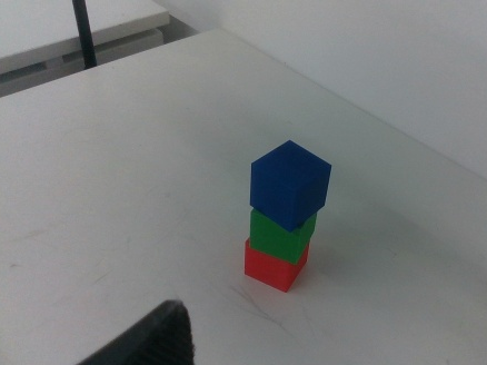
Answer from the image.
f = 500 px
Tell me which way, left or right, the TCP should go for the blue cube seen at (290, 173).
left
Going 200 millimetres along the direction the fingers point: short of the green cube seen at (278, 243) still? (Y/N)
Y
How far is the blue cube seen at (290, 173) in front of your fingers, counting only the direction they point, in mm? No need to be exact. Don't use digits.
three hundred nine millimetres
